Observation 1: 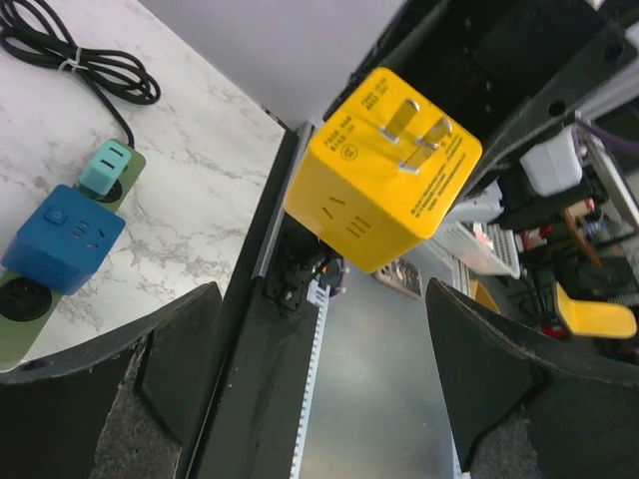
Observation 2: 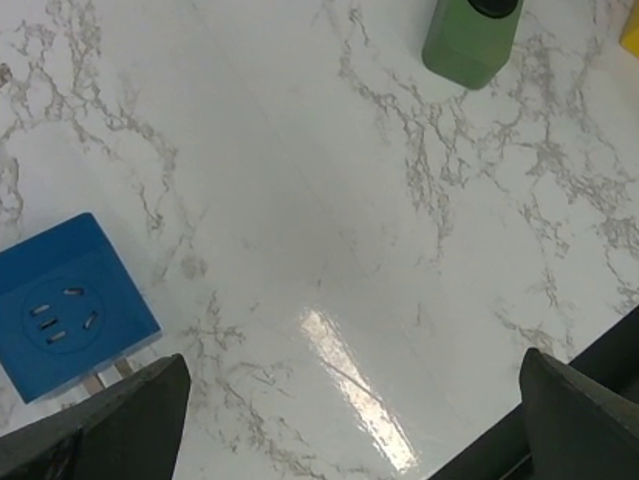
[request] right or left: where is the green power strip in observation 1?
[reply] left
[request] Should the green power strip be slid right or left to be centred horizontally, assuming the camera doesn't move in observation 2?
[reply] left
